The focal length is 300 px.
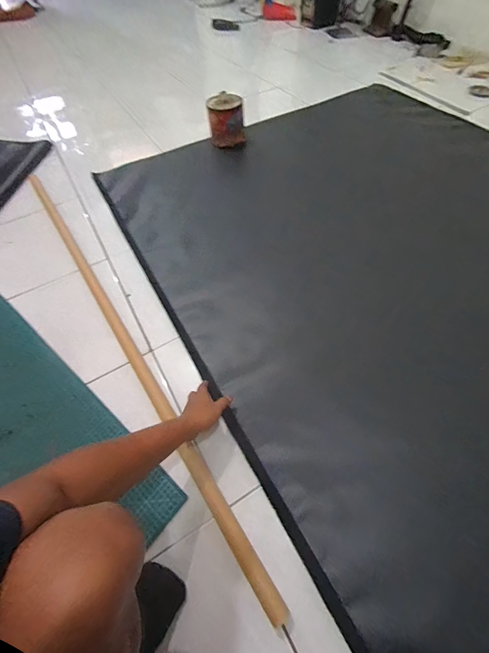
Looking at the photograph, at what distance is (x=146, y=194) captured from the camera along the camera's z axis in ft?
3.640

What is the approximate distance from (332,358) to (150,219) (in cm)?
78.3

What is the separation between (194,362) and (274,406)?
0.216 metres

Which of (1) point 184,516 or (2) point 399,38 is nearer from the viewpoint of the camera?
(1) point 184,516

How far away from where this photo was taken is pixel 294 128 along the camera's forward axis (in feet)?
4.585

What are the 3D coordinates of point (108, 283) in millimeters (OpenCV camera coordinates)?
(-413, -130, 900)

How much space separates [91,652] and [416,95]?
79.54 inches

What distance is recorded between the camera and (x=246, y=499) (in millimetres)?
563

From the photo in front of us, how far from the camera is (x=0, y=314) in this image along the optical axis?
86.9 centimetres

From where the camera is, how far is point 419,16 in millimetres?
1791

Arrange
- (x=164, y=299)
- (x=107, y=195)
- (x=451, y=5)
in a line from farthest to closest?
(x=451, y=5), (x=107, y=195), (x=164, y=299)

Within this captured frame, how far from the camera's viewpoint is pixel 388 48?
1881 mm

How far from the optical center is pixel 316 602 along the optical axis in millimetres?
479

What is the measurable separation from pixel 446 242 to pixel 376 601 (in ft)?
4.756

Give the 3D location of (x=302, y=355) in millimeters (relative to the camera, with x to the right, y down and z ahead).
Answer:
(150, 75, 759)

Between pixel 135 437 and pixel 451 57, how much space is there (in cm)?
248.5

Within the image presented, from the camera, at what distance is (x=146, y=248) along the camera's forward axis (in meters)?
0.979

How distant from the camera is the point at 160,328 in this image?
796 millimetres

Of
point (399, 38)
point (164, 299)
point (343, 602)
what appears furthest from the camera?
point (399, 38)

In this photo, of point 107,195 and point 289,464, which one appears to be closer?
point 289,464

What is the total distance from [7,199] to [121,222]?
0.550 m

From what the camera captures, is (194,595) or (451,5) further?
(451,5)

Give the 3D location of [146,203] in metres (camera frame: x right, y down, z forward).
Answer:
(-0.358, -0.451, 1.084)
